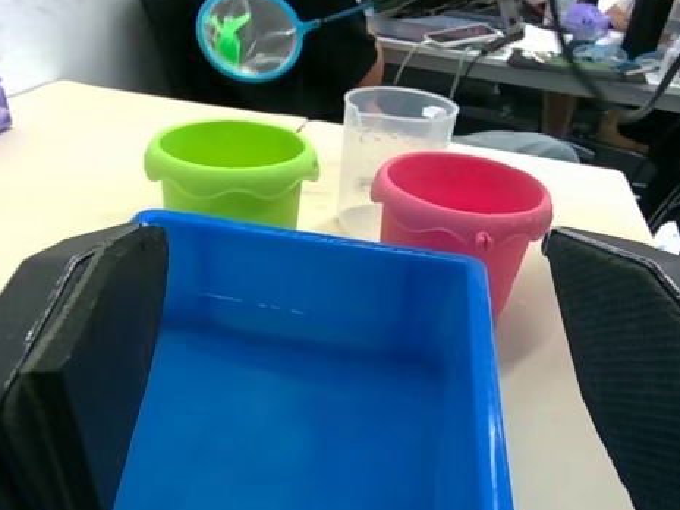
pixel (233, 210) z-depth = 34.8 cm.
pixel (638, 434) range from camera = 7.1 cm.
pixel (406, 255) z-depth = 29.2 cm.
